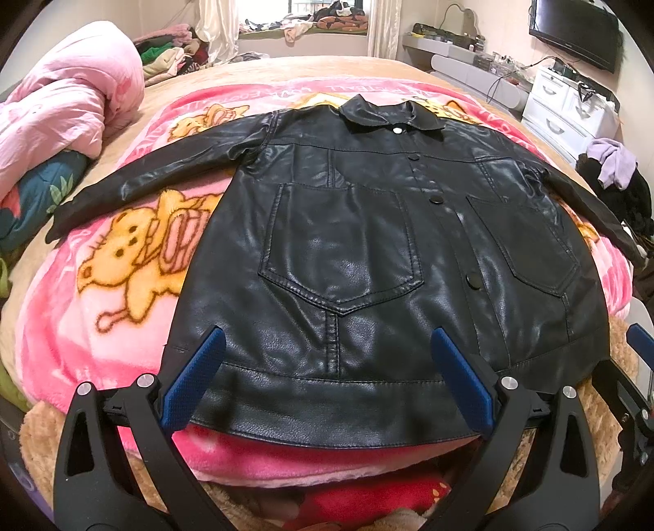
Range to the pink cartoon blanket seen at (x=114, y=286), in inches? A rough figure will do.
Its depth is about 7 in.
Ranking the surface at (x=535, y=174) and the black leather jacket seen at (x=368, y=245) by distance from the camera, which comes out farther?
The surface at (x=535, y=174).
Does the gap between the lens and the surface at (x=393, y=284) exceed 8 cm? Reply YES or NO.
YES
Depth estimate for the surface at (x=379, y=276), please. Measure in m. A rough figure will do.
That's 0.19 m.
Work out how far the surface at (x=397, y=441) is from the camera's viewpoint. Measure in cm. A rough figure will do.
Estimated at 11 cm.
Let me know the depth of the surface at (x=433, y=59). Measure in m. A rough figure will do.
Depth: 1.67 m.
